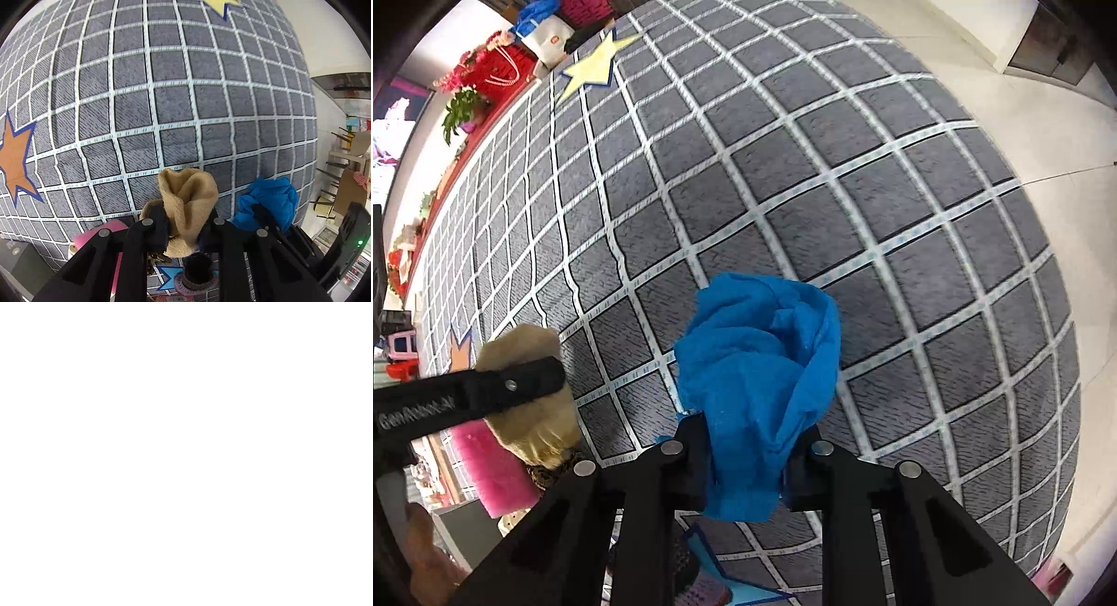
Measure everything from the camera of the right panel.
- Quick check: how far is pixel (724, 191) from the crumpled blue cloth @ (759, 368) (centimetres)?
- 10.7 cm
- Which of these two is further from the camera: the crumpled blue cloth @ (759, 368), pixel (895, 134)?
- pixel (895, 134)
- Camera distance of pixel (724, 191) (centimetres)?
- 14.8 cm
- Does pixel (709, 128) or pixel (585, 114) sit farther from the camera?
- pixel (585, 114)
- how far apart pixel (772, 257) and pixel (709, 128)
(Unit: centimetres)
- 9.6 cm
- For this image, is pixel (772, 257) less than 30 cm away from the camera? Write 1 for yes and 0 for no.
- 1
- Guess how far pixel (682, 152) is from the lens. (Unit: centimetres)
- 15.5 cm
